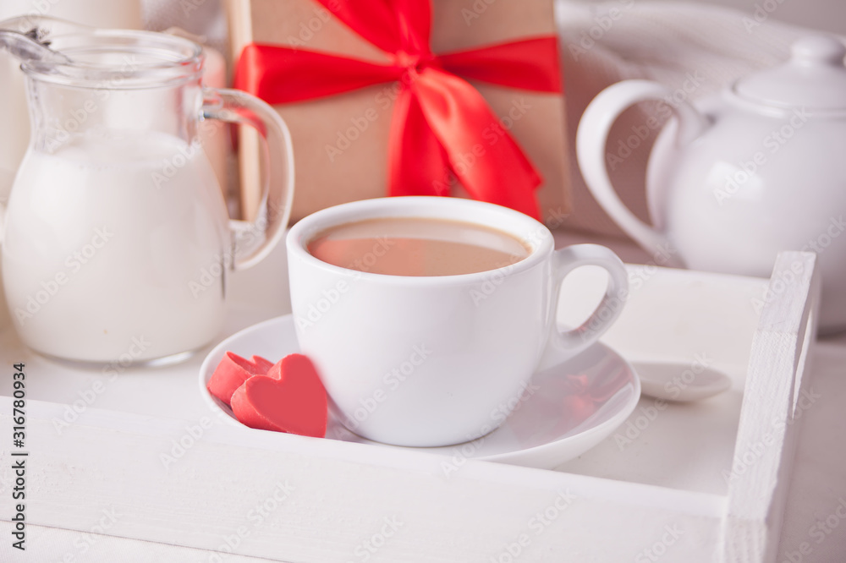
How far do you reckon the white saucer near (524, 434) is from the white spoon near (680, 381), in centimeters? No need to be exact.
8 centimeters.
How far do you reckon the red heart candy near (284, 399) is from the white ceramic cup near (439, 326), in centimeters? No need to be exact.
6 centimeters.
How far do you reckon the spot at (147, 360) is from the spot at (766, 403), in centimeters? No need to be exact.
23 centimeters.
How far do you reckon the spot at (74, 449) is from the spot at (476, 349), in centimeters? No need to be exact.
13 centimeters.
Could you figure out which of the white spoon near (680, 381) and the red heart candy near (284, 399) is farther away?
The white spoon.
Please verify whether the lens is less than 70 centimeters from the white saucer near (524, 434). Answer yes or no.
Yes.
